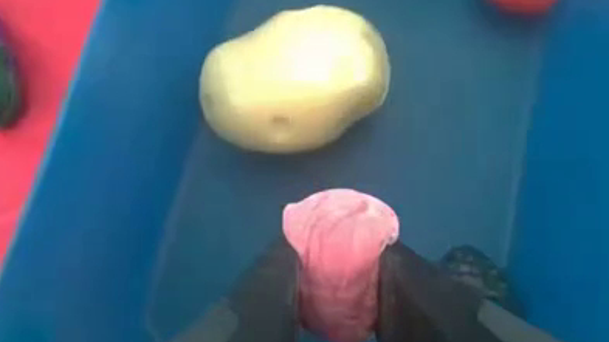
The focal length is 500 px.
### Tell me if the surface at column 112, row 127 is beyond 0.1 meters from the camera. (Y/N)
Y

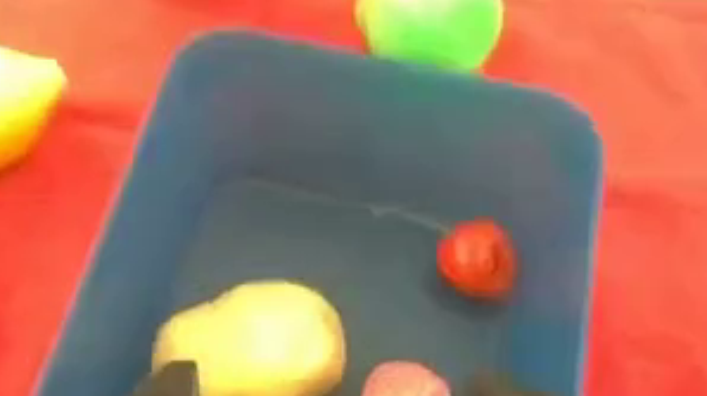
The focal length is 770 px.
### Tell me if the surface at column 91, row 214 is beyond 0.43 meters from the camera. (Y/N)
N

